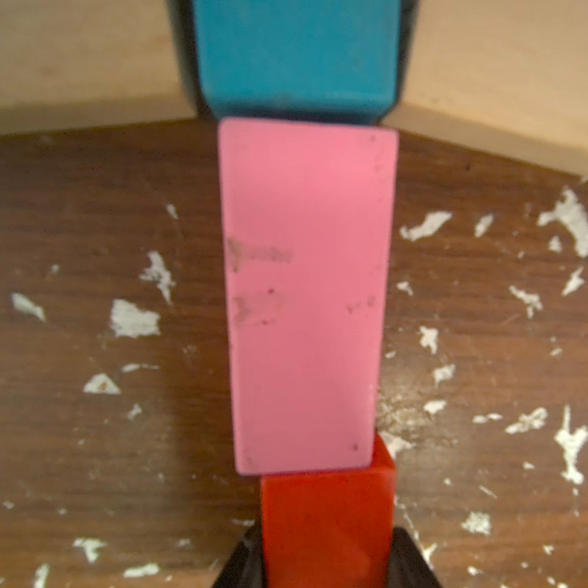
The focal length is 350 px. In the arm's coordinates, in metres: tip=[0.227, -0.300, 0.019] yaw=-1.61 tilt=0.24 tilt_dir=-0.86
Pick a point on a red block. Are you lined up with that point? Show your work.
Red block: at (325, 505)
Going straight down, the gripper lands at: (319, 527)
Offset right in the picture ≈ -0.002 m
Offset up in the picture ≈ 0.021 m
Picture right, in the arm's axes = (cos(yaw), sin(yaw)) = (cos(-1.61), sin(-1.61)) = (-0.039, -0.999)
Picture up, in the arm's axes = (-sin(yaw), cos(yaw)) = (0.999, -0.039)
Move = offset right * picture right + offset up * picture up = -0.002 * (-0.039, -0.999) + 0.021 * (0.999, -0.039) = (0.021, 0.001) m
New position = tip + move = (0.227, -0.300) + (0.021, 0.001) = (0.248, -0.299) m
Length of the move = sqrt(0.021^2 + 0.001^2) = 0.021 m
Lined up (within 0.02 m)? 0.021 >= 0.02, so no
